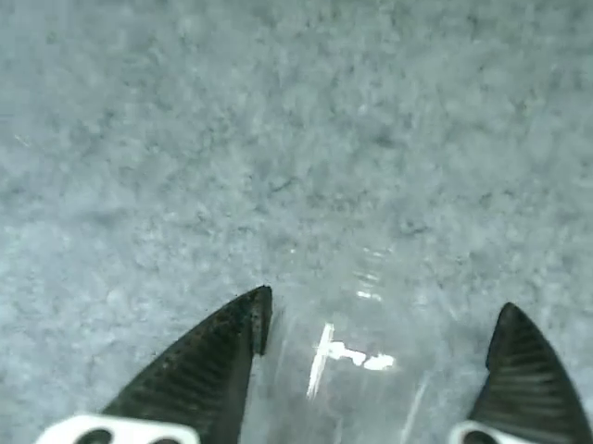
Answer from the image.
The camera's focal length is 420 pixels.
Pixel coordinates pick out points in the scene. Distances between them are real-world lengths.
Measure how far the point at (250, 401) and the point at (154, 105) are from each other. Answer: Approx. 9.6 cm.
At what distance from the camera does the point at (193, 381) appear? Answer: Approx. 8.8 cm.
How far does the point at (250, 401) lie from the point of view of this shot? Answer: Approx. 13.0 cm.
